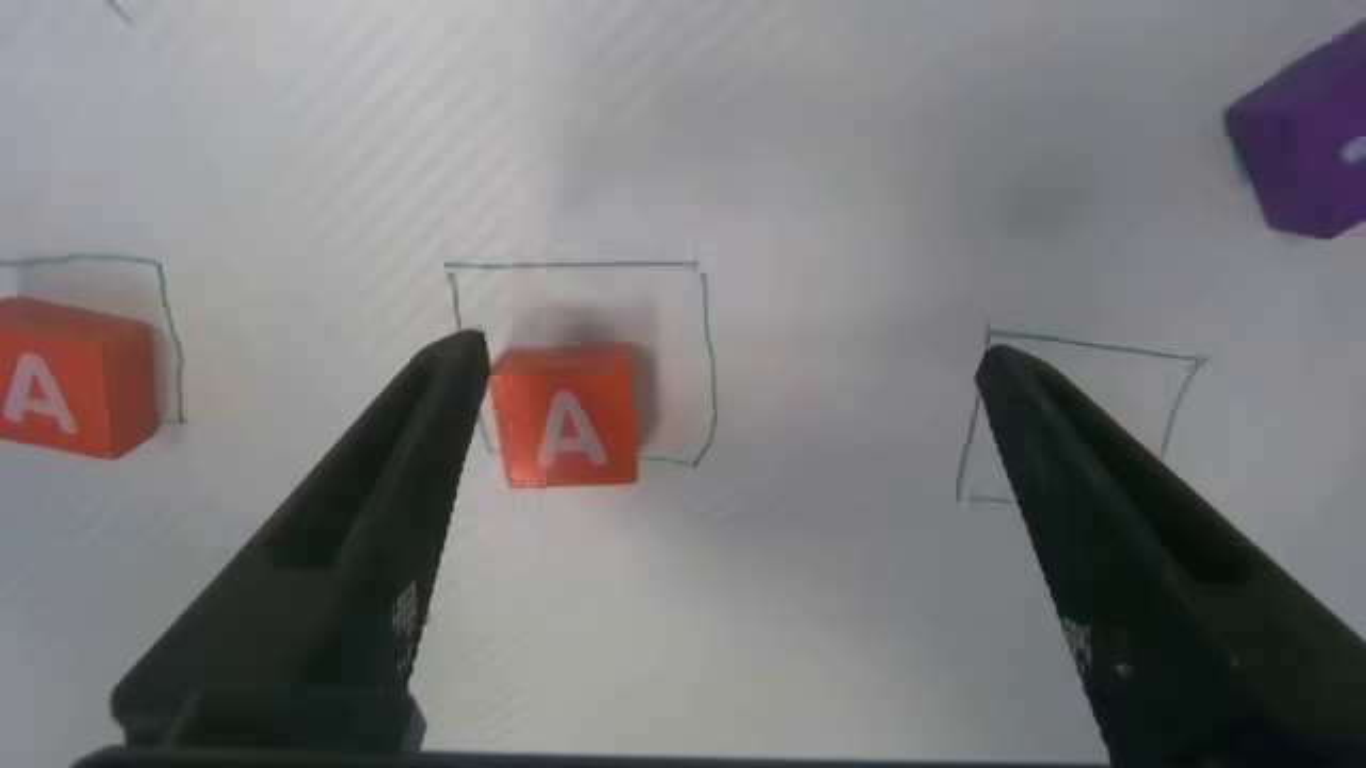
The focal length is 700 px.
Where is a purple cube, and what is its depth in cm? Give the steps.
Location: (1296, 120)
Endpoints: (1296, 62), (1296, 233)
Apparent size = 233 − 62 = 171 px
Actual size ≈ 3.3 cm
Distance from the camera = focal length × actual size / apparent size = 700 × 3.3 / 171 = 13.5 cm
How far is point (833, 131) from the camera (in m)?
0.142
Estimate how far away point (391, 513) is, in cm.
8.7
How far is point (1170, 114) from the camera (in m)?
0.140
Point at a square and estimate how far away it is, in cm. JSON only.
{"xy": [1136, 380], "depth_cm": 16.3}
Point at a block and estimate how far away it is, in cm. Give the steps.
Location: (77, 395)
Endpoints: (80, 310), (80, 453)
Apparent size = 453 − 310 = 143 px
Actual size ≈ 3.2 cm
Distance from the camera = focal length × actual size / apparent size = 700 × 3.2 / 143 = 15.7 cm
